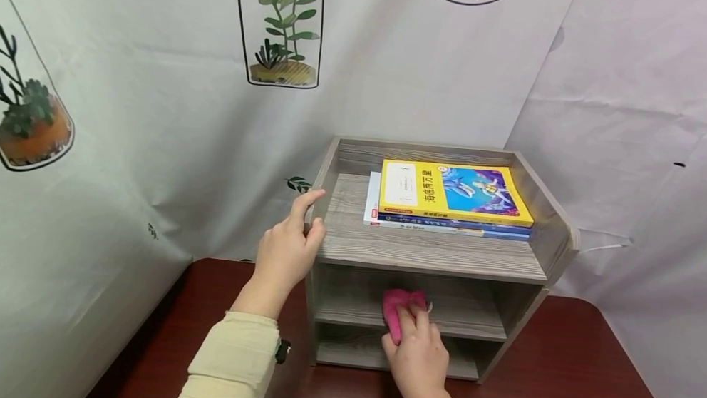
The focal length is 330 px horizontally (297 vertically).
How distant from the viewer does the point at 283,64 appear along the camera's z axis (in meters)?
0.513

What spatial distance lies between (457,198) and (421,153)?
0.419 feet

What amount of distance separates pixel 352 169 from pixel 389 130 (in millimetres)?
102

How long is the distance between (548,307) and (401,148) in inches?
21.85

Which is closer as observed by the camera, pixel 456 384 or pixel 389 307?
pixel 389 307

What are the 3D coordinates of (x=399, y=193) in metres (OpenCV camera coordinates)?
(0.070, -0.009, 0.507)

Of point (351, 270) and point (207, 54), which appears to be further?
point (351, 270)

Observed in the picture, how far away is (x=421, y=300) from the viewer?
0.503 meters

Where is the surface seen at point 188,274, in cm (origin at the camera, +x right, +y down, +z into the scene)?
(-39.7, 20.0, 78.2)

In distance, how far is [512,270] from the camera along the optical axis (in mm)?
418

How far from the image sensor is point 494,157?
1.890ft

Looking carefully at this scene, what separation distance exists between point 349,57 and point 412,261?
343mm

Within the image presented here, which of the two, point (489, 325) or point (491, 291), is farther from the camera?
point (491, 291)

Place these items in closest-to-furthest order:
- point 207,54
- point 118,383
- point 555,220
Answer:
point 555,220
point 207,54
point 118,383

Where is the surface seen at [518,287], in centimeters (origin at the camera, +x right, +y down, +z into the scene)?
(24.5, 14.6, 47.4)

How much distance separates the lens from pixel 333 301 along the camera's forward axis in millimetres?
538

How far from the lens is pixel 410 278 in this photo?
23.08 inches

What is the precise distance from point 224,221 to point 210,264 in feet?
0.495

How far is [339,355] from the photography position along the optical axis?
611 mm

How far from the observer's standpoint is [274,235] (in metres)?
0.381

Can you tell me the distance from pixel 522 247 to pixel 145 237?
58.9cm

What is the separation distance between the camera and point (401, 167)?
0.575 metres

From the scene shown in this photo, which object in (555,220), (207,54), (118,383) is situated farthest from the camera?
(118,383)
